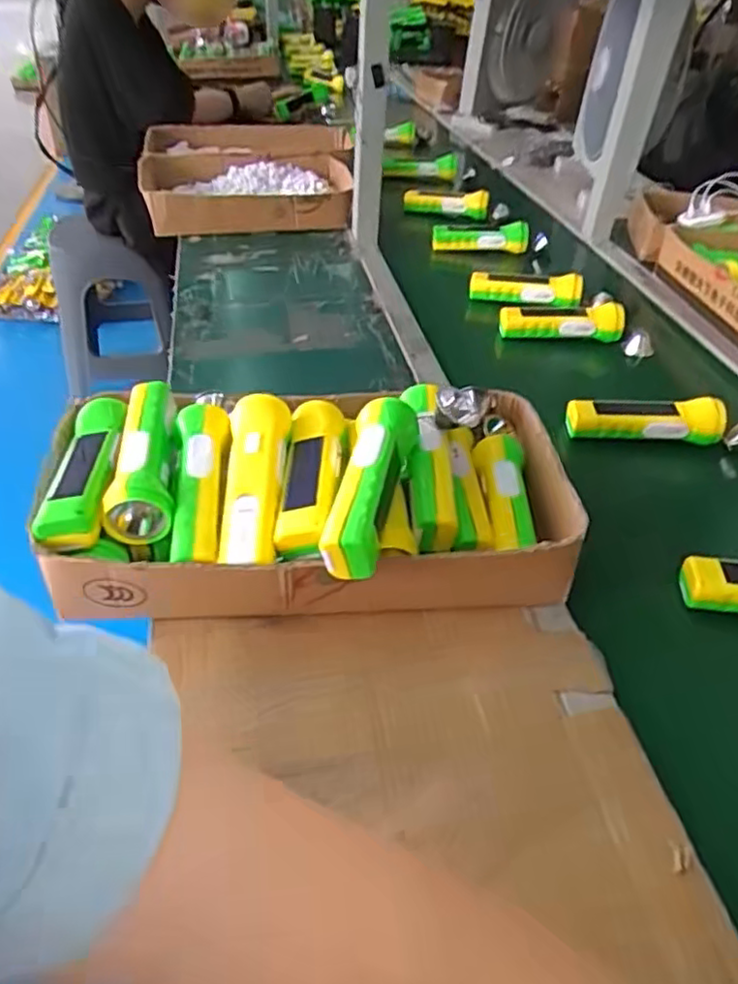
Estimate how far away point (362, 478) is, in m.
0.493
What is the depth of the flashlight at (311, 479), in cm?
55.2
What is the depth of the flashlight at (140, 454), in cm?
56.2
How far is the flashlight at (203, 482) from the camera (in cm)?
54.9
